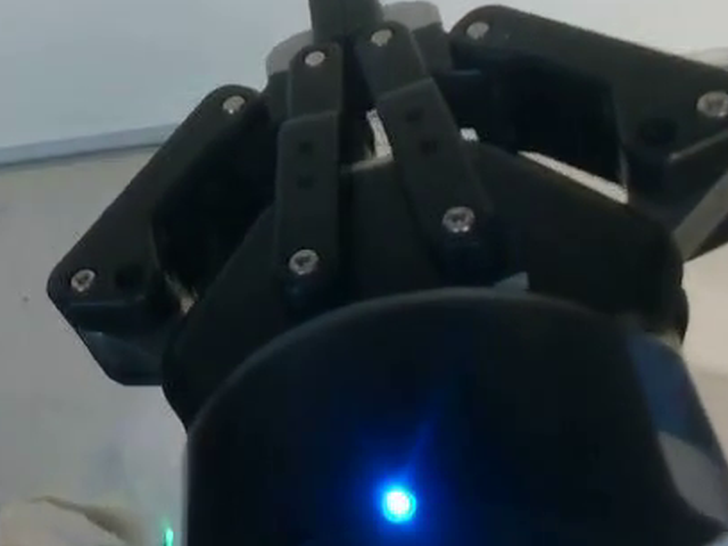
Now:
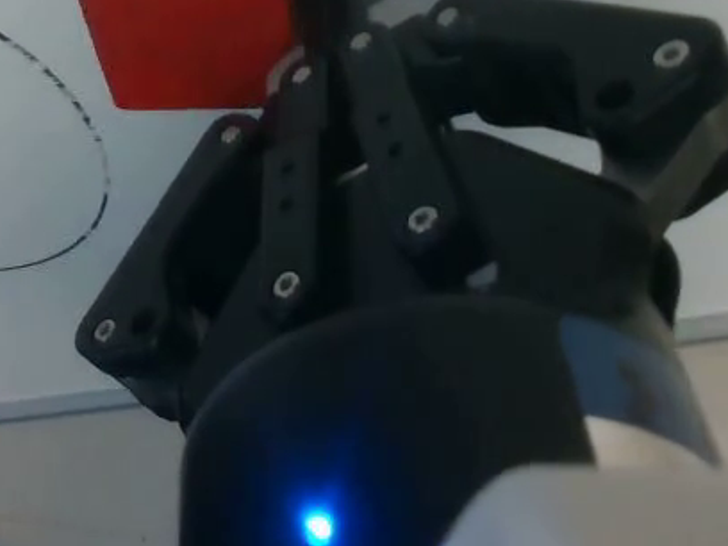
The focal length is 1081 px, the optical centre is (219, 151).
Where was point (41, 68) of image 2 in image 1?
out of view
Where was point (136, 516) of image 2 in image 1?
out of view
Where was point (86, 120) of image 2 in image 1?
out of view
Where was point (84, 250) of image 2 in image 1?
out of view
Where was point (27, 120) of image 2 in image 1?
out of view
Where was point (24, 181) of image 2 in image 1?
out of view
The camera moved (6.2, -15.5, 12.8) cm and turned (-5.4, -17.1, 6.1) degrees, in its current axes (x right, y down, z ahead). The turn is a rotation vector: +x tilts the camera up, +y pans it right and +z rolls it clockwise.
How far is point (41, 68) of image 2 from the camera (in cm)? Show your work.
In image 1: out of view, so can't triangulate
Estimated depth ≈ 34.4 cm
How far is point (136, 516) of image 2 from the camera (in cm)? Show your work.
In image 1: out of view, so can't triangulate
Estimated depth ≈ 62.6 cm
